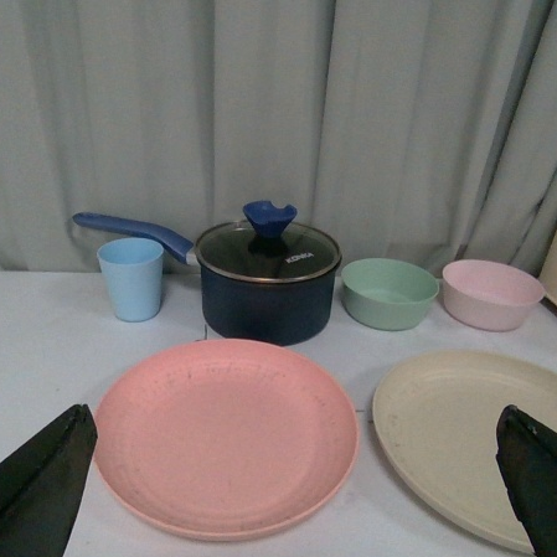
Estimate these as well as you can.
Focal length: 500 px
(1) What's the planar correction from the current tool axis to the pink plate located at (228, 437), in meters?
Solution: 0.019 m to the left; 0.258 m down
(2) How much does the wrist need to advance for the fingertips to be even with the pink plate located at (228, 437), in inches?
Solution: 9.9 in
